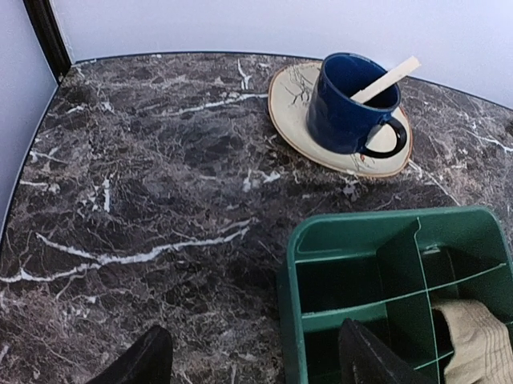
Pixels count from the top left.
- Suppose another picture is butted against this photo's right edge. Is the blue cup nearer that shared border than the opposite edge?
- yes
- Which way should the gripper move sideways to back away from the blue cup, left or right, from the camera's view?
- left
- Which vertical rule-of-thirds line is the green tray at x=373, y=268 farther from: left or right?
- left
